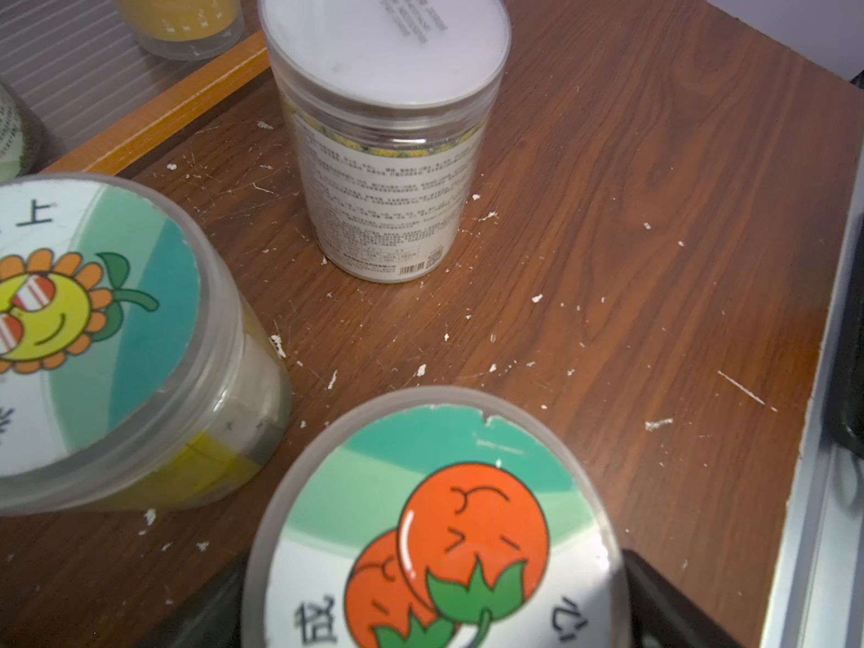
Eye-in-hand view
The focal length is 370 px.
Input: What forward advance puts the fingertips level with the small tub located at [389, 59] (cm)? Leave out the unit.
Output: 8.5
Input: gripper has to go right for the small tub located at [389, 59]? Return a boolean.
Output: false
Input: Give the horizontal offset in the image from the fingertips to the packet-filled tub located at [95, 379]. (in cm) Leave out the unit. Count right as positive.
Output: -7.8
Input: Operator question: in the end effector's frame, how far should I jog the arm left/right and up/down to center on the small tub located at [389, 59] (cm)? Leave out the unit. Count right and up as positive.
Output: (-1.4, 11.1)
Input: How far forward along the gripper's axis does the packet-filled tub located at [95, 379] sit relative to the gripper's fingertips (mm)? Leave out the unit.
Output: 11
